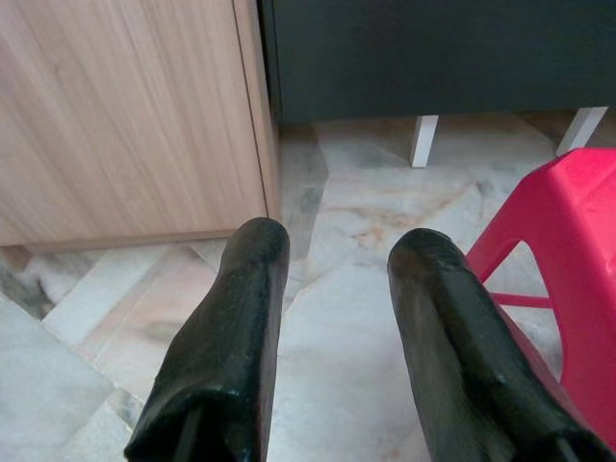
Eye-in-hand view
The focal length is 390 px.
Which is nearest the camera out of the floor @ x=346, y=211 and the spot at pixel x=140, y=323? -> spot at pixel x=140, y=323
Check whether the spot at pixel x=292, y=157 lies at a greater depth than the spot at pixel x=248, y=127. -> yes
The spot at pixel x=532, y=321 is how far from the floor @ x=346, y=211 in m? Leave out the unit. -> 0.444
